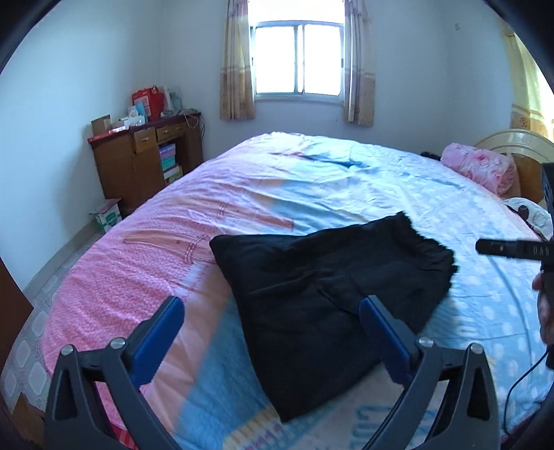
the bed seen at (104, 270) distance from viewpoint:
249 mm
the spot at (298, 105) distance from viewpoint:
1888 mm
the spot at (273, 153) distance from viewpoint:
751 mm
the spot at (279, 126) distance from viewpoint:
2052 mm
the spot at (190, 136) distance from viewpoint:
1956 mm
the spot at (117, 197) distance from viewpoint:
1483 mm
